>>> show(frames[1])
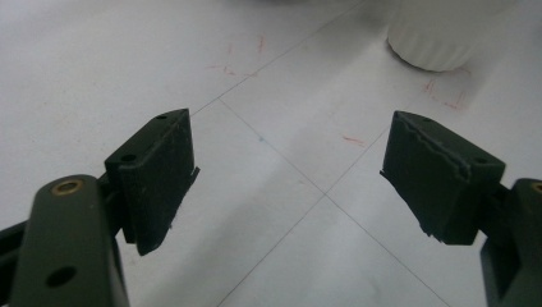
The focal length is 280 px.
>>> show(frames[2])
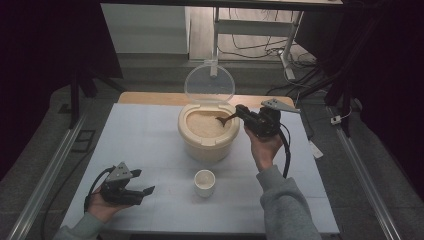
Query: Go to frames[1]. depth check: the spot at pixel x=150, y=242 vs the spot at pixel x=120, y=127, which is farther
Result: spot at pixel x=120, y=127
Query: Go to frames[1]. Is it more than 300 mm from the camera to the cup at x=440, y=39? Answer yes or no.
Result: no
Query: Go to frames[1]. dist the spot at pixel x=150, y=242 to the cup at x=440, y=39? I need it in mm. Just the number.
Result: 202
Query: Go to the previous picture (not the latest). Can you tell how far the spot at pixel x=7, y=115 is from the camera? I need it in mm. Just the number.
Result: 165
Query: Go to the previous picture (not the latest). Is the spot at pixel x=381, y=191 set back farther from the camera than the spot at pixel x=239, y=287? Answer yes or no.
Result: yes
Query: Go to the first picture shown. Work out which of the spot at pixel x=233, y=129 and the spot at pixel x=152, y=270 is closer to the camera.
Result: spot at pixel x=152, y=270
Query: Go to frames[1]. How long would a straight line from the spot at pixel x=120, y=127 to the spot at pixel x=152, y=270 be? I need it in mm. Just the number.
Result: 87
